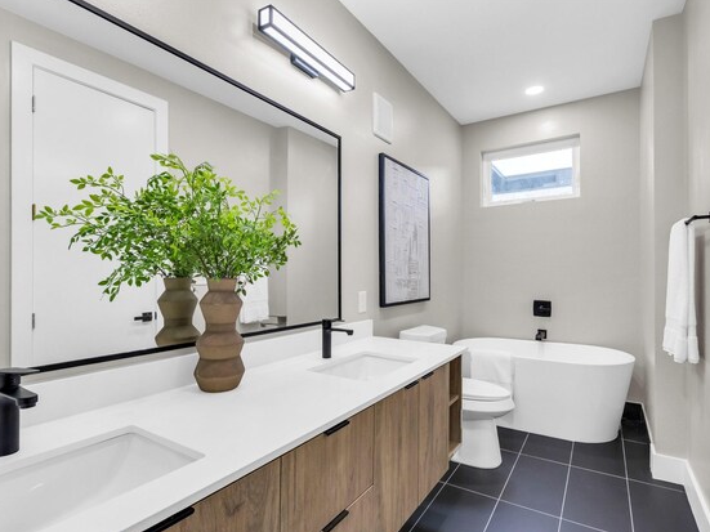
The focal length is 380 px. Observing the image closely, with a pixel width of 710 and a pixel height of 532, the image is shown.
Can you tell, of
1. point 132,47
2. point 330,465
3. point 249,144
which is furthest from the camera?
point 249,144

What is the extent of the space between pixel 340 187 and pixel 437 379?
1.11m

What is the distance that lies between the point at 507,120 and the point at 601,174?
3.23 ft

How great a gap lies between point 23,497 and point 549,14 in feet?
9.76

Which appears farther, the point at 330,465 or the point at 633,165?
the point at 633,165

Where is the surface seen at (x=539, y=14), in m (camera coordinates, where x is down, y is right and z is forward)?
(-1.47, 1.08, 2.16)

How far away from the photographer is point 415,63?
271 cm

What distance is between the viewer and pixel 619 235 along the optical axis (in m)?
3.05

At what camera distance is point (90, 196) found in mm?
1050

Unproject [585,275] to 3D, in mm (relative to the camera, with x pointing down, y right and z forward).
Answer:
(79, 2010, 3176)

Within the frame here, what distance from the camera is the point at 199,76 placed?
1.39m

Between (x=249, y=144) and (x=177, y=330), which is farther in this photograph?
(x=249, y=144)

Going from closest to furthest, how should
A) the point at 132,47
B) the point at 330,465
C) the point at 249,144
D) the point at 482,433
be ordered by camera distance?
the point at 330,465
the point at 132,47
the point at 249,144
the point at 482,433

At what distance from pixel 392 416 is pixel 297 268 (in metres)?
0.81

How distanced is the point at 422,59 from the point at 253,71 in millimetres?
1521

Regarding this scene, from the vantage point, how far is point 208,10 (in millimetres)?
1436

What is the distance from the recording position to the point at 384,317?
2451mm

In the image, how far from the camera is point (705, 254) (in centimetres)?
166

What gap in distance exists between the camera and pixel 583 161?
321 centimetres

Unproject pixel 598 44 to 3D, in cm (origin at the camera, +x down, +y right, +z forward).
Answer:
(-146, 161, 242)

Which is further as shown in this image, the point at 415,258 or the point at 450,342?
the point at 450,342

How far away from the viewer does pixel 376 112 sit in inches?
93.9

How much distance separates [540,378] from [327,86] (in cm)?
242
